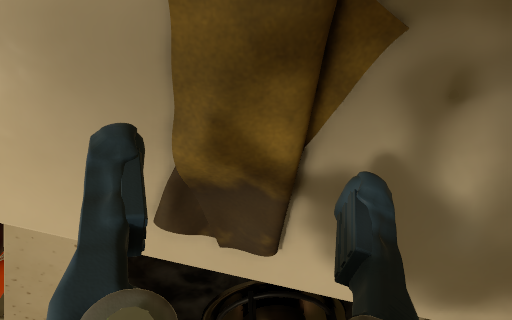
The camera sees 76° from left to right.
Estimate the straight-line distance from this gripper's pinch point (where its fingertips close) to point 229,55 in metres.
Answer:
0.056

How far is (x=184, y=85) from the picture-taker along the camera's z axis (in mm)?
158

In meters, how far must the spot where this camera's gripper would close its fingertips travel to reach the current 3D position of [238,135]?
0.049

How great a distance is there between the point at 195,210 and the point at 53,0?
0.421 ft

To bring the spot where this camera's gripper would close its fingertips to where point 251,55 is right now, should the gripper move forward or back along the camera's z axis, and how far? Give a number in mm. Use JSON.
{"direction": "forward", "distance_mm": 23}

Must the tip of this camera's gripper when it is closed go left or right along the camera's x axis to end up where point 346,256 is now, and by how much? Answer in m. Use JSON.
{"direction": "right", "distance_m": 0.030}

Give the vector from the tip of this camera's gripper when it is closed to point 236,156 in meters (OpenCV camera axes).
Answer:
(-0.007, -0.006, 0.051)

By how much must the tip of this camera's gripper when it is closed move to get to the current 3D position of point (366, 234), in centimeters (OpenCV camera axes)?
(3.6, 1.8, -2.4)

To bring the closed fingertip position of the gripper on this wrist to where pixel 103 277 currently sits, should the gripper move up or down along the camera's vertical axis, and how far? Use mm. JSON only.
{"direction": "down", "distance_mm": 20}

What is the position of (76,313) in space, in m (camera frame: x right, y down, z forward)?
(-0.033, 0.028, 0.061)

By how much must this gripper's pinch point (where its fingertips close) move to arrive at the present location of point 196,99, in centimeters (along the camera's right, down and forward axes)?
(-2.6, -3.4, 3.8)

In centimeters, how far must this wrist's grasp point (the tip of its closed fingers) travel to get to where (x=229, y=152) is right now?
5.1

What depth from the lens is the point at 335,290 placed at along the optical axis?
265 mm

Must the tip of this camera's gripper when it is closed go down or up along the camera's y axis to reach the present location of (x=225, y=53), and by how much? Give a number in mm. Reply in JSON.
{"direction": "up", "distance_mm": 51}

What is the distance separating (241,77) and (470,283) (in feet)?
0.834

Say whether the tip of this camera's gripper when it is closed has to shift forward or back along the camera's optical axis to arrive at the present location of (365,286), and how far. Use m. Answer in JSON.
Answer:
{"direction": "back", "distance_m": 0.035}

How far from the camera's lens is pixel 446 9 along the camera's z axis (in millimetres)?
147

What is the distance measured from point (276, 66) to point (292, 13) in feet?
0.075

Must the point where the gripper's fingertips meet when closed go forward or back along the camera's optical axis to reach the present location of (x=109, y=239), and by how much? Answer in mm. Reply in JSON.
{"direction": "back", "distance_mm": 47}

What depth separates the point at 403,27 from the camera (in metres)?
0.148
